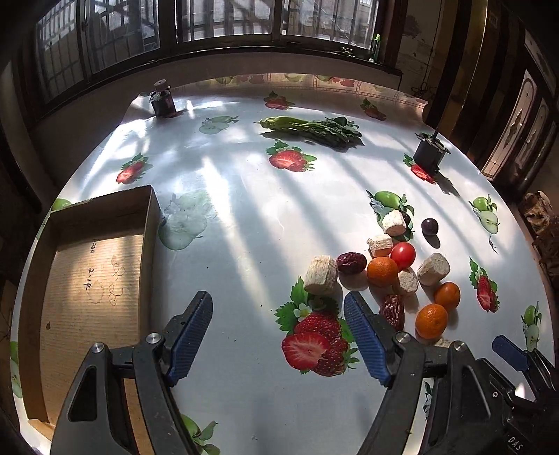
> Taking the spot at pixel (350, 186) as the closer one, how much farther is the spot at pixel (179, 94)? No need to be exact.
0.17 m.
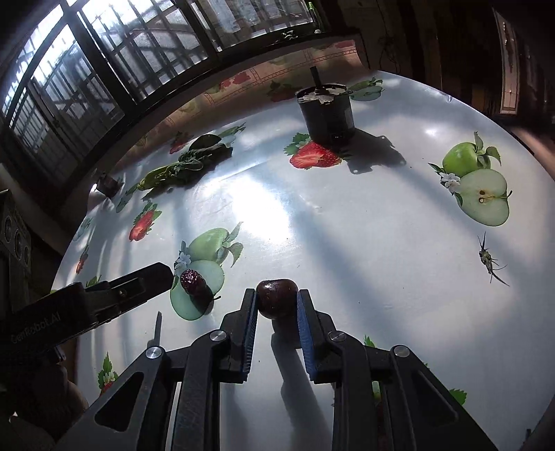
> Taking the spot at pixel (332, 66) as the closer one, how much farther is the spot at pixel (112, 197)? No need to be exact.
0.14 m.
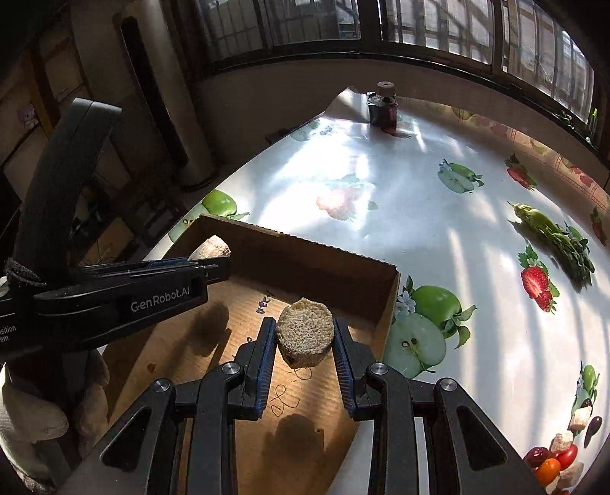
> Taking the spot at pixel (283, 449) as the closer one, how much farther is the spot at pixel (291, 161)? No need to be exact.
0.20 m.
